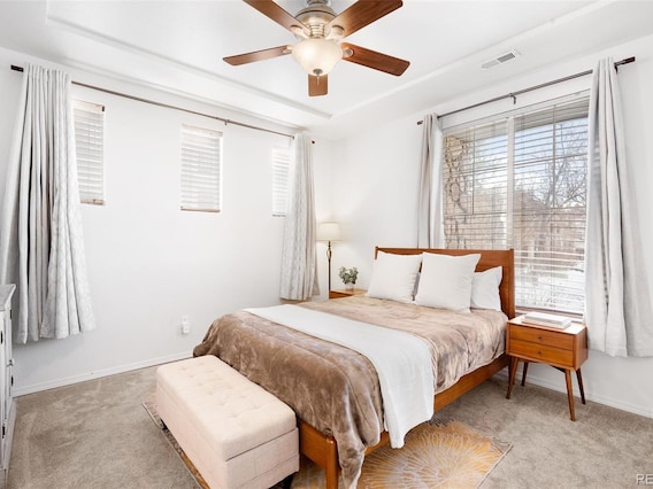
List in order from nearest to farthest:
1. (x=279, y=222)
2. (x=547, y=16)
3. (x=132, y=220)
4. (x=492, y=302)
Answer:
(x=547, y=16), (x=492, y=302), (x=132, y=220), (x=279, y=222)

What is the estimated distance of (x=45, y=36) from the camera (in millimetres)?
2583

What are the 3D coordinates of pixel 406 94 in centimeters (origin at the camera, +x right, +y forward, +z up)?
(82, 343, 153)

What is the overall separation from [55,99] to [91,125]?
0.33 metres

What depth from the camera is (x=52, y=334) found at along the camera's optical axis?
2.83 metres

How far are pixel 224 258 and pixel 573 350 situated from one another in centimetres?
337

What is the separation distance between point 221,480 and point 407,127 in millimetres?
3786

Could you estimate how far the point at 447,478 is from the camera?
1.72 m

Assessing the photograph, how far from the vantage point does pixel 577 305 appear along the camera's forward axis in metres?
2.67

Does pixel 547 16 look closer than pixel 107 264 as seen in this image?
Yes

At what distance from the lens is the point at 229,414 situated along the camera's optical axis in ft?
5.34

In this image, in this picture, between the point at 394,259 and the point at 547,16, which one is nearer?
the point at 547,16

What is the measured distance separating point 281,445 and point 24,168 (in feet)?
9.28

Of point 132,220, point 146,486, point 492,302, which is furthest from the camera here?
point 132,220

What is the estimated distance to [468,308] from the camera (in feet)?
8.93

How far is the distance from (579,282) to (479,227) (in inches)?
38.3

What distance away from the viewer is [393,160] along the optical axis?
4.19 metres

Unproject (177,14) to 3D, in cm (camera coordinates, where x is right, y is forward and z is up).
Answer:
(-101, 236, 157)

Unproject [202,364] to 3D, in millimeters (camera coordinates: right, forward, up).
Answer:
(-804, 2265, -787)

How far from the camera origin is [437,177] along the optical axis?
3.64 m

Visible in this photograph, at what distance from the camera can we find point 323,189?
4953mm

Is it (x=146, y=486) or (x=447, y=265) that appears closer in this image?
(x=146, y=486)

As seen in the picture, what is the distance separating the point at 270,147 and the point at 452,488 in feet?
12.7
